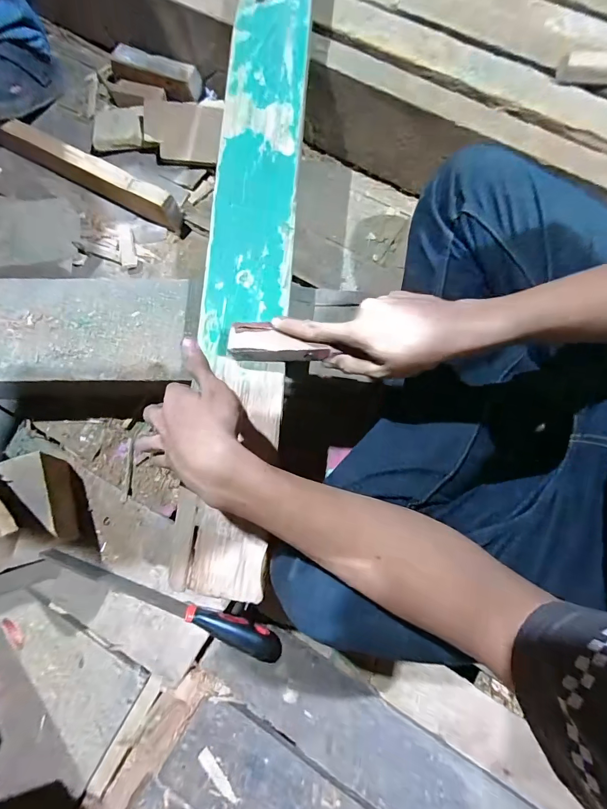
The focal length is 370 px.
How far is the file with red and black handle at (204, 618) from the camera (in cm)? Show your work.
Endpoints: (52, 548), (280, 657)
Physical span: about 30.5 cm
Span in pixels = sqrt((280 - 52)^2 + (657 - 548)^2) = 253 px
Depth = focal length * physical span / span in pixels = 370 * 30.5 / 253 = 44.6 cm
